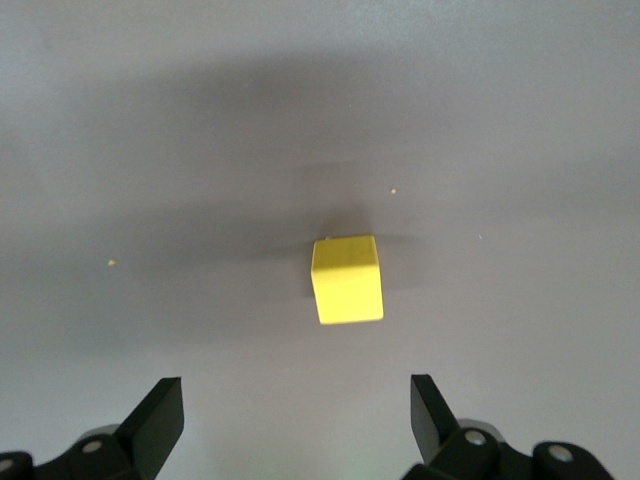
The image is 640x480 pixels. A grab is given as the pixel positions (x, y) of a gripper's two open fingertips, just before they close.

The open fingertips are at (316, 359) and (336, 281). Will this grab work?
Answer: No

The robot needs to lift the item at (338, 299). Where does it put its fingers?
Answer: [[304, 279], [392, 270]]

